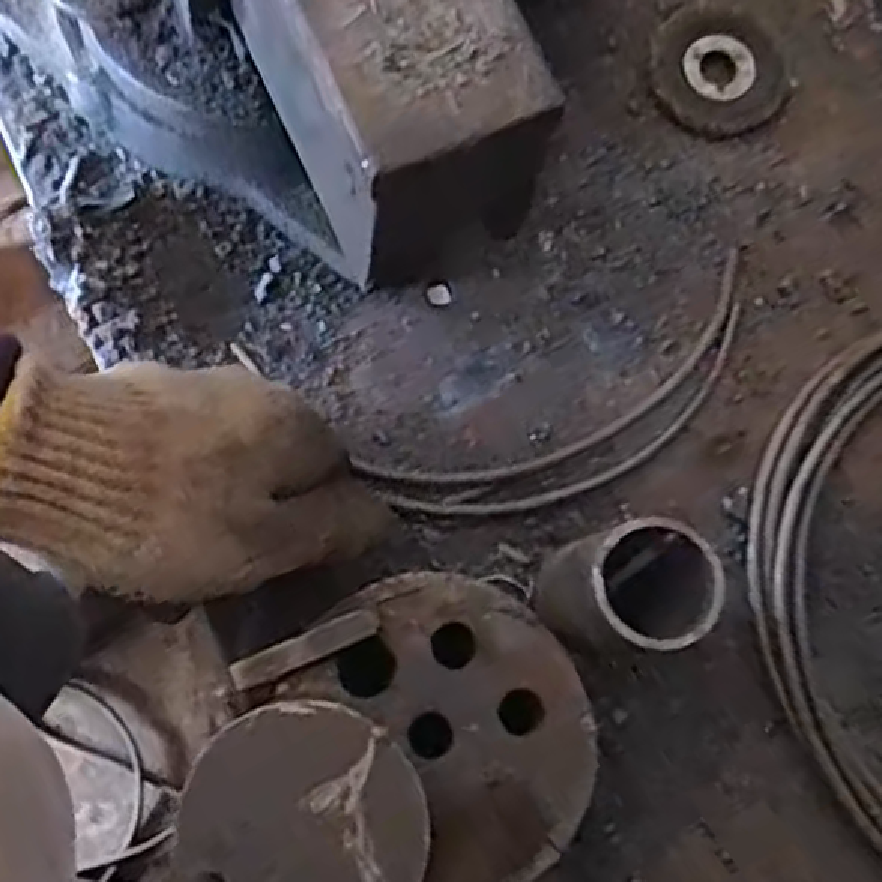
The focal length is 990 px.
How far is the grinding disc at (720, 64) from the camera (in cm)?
43.1
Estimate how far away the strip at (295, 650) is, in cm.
32.3
